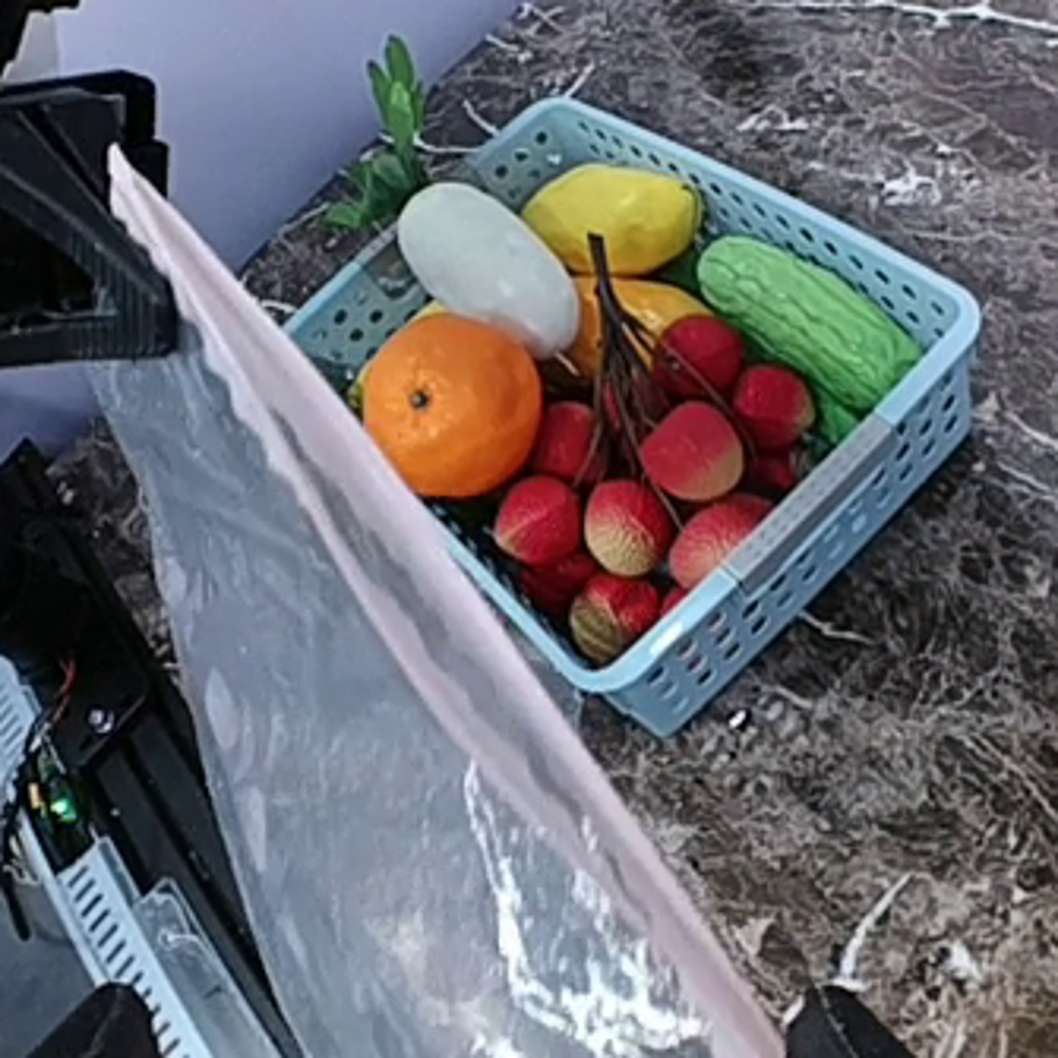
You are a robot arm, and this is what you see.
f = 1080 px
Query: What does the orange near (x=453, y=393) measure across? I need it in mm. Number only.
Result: 68
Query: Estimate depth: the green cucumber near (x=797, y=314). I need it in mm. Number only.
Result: 427
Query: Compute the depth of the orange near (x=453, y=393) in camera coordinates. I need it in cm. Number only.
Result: 41.2
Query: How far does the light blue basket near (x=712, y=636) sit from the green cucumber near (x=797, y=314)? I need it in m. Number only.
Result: 0.138
